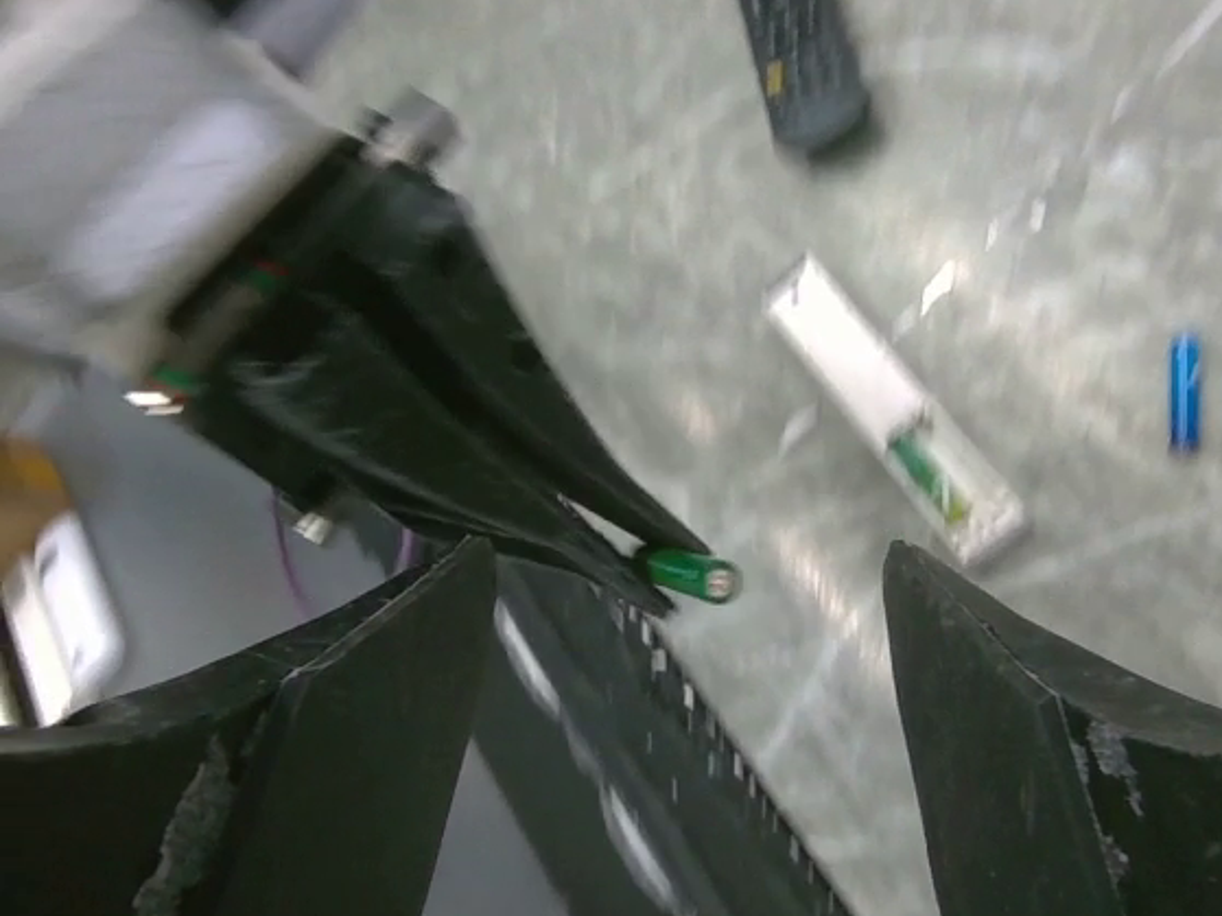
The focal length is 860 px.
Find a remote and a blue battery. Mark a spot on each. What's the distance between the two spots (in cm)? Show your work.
Remote: at (799, 38), depth ~ 41.8 cm
Blue battery: at (1188, 344), depth ~ 32.4 cm
Offset in the image plane ~ 21.2 cm
Depth offset = 41.8 - 32.4 = 9.4 cm
Straight-line distance = sqrt(offset in the image plane**2 + depth offset**2) = sqrt(21.2**2 + 9.4**2) = 23.2 cm
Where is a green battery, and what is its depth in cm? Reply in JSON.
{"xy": [702, 578], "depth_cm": 19.8}
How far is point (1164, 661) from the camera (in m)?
0.314
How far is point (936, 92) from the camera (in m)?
0.403
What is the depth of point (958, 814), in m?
0.104
